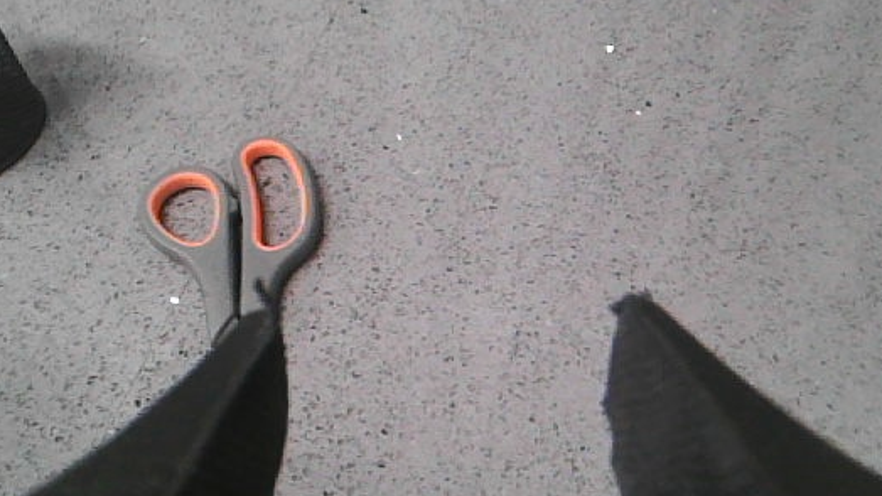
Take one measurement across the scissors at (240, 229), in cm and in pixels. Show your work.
Physical size ≈ 6.6 cm
Edge pixels: (182, 264), (315, 184)
Apparent size = √((315 - 182)² + (264 - 184)²) = 155 px
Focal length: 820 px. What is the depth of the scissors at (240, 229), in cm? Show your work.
Depth = focal length × physical size / apparent size = 820 × 6.6 / 155 = 34.9 cm
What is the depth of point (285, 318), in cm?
34.4
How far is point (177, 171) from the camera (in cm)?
38.2
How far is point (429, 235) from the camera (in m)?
0.369
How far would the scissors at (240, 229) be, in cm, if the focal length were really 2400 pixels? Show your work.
Depth = focal length × physical size / apparent size = 2400 × 6.6 / 155 = 102.2 cm
